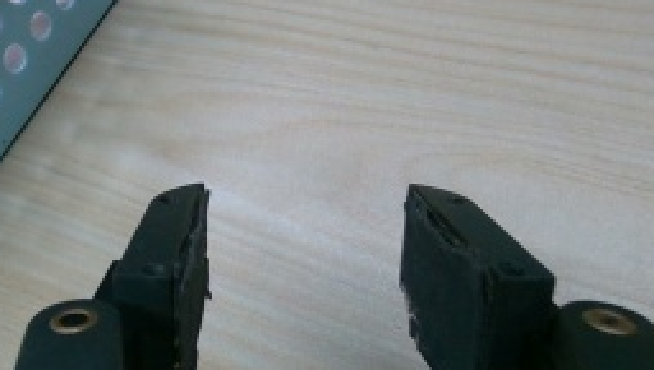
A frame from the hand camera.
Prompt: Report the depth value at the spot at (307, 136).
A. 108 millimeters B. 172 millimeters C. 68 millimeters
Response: B. 172 millimeters

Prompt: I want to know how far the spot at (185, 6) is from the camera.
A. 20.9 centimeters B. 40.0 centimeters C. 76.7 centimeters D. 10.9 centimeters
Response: A. 20.9 centimeters

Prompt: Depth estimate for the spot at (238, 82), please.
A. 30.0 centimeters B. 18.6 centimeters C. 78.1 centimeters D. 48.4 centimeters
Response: B. 18.6 centimeters

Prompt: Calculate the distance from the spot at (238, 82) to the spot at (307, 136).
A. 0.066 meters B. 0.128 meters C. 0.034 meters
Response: C. 0.034 meters

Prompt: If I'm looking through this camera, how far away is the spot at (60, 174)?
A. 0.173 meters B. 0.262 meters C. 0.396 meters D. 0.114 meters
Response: A. 0.173 meters

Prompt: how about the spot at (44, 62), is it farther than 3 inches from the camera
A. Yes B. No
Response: A. Yes

